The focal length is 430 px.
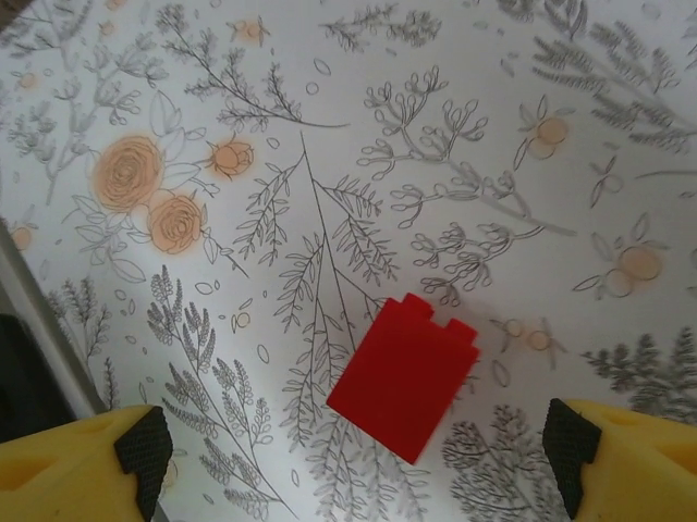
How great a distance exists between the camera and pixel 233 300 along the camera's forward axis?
178mm

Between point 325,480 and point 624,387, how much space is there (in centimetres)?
10.8

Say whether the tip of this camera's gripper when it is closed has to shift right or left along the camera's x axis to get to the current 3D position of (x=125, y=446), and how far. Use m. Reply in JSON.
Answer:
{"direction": "left", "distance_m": 0.043}

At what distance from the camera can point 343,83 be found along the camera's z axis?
0.618ft

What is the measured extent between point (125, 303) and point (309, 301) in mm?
87

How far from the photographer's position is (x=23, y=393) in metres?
0.179

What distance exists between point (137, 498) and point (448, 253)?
0.122 meters

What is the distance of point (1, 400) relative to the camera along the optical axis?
0.179m

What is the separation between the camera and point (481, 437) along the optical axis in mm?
145

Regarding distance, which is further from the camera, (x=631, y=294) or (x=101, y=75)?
(x=101, y=75)

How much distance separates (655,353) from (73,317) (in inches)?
9.28

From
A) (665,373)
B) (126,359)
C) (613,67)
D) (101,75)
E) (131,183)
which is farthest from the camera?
(101,75)

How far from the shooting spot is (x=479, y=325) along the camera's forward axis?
15.3 centimetres

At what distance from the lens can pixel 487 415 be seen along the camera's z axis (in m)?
0.146

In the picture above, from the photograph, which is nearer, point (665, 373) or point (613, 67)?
point (665, 373)

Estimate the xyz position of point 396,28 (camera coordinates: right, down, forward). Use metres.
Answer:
(0.020, -0.103, 0.188)

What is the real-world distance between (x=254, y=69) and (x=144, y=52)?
6.7cm

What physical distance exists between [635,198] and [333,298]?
0.116 m

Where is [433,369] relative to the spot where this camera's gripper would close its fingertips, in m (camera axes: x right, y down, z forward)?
(0.023, -0.004, 0.030)

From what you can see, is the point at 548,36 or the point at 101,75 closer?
the point at 548,36

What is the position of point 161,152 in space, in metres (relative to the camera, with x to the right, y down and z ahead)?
(-0.091, -0.052, 0.203)

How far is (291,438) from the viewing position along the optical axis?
16.0 centimetres

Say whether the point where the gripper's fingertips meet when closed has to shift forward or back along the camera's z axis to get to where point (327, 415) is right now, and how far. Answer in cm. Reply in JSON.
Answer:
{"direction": "forward", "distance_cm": 6.5}

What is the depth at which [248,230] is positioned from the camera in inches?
7.21

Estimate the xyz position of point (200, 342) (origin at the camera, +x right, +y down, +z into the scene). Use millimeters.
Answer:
(-63, 34, 177)

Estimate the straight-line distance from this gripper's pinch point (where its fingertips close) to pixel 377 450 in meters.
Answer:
0.068

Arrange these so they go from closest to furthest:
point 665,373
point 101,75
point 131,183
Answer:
point 665,373 → point 131,183 → point 101,75
